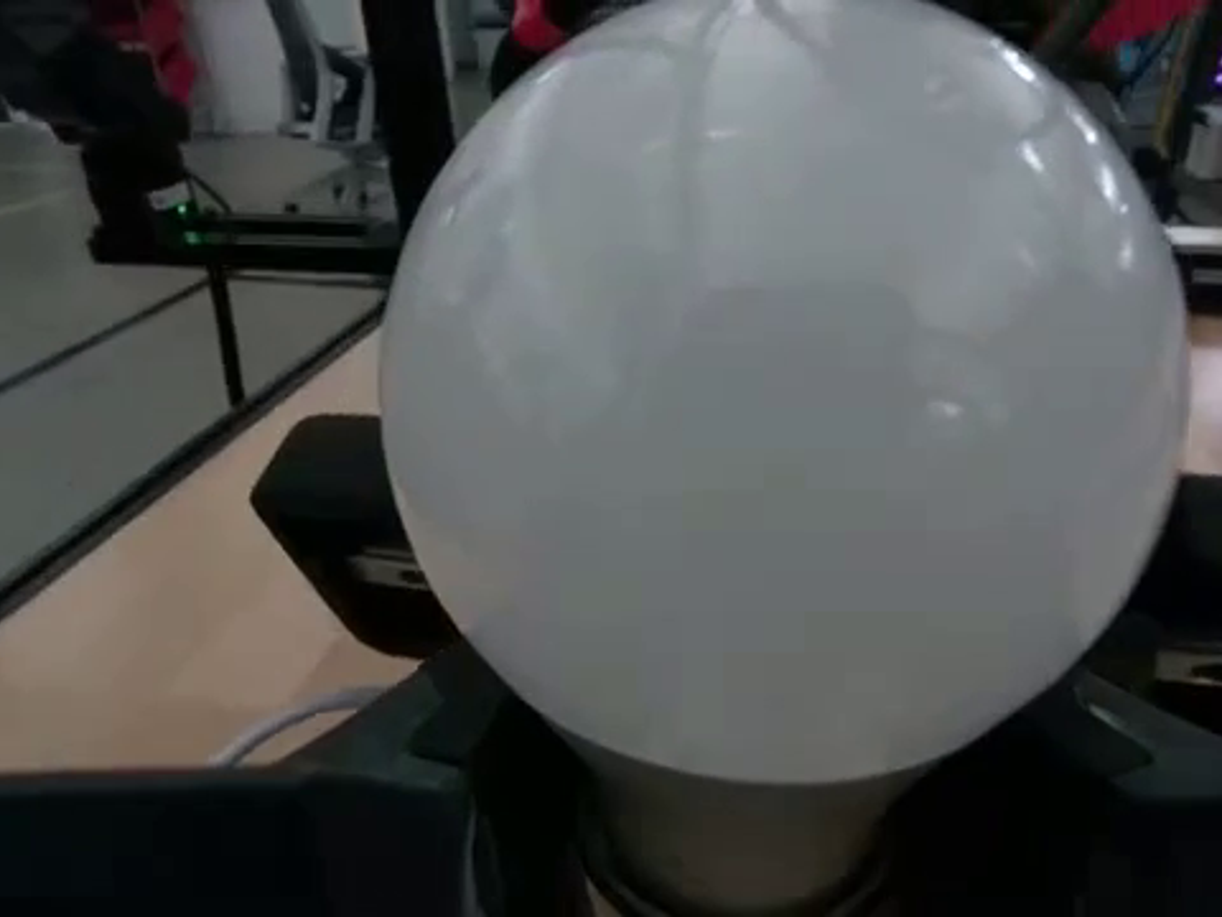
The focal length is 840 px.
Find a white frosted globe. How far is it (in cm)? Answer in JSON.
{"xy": [782, 383], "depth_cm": 5.0}
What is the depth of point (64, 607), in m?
0.28
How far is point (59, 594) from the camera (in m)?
0.28
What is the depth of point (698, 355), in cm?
5.0
